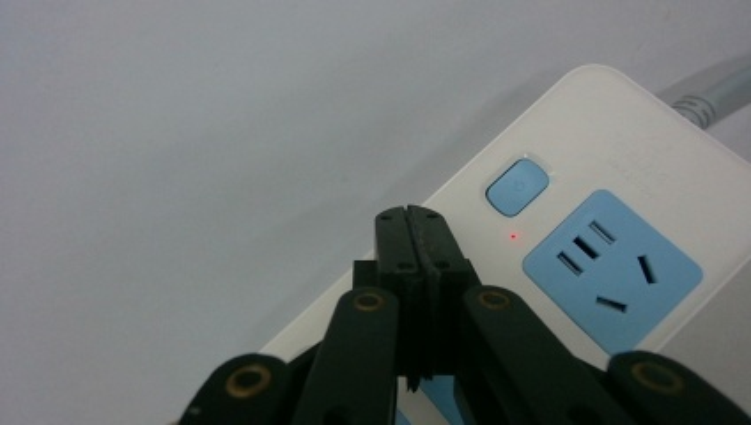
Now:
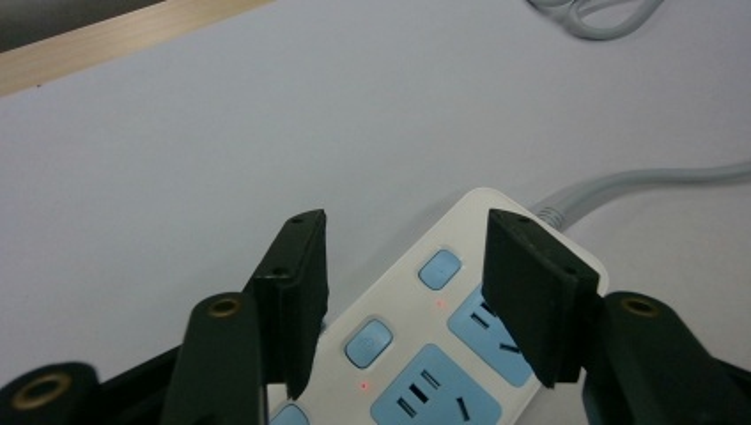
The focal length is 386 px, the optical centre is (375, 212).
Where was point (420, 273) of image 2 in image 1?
[488, 192]
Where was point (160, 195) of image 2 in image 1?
[164, 80]
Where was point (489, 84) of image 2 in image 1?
out of view
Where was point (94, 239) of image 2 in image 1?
[98, 135]
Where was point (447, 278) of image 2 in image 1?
[526, 201]
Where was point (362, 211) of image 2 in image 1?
[412, 99]
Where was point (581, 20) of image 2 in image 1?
out of view
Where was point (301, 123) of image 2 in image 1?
out of view
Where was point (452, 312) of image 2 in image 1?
[531, 249]
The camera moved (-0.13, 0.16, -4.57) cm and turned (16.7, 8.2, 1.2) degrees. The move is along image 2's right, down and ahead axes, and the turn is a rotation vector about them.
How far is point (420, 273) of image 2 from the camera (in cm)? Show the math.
Same point in image 1: (488, 192)
Lens distortion: small
Corrected for the turn = (488, 192) rotated by (-16.7, -8.2, -1.2) degrees = (433, 304)
Disparity in y = 304 - 273 = 31 px
Pixels from centre = 304 - 212 = 92 px
Depth = (focal length * move down - pixels from centre * move ahead) / disparity = (386 * 0.16 - 92 * (-4.57)) / 31 = (61.76 - (-420.44)) / 31 = 482.2 / 31 = 15.6 cm
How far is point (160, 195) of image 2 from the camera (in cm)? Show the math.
Same point in image 1: (164, 80)
Lens distortion: small
Corrected for the turn = (164, 80) rotated by (-16.7, -8.2, -1.2) degrees = (98, 196)
Disparity in x = 98 - 160 = -62 px
Pixels from centre = 98 - 375 = -277 px
Depth = (focal length * move right - pixels from centre * move ahead) / disparity = (386 * (-0.13) - (-277) * (-4.57)) / (-62) = (-50.18 - 1265.89) / (-62) = -1316.07 / (-62) = 21.2 cm
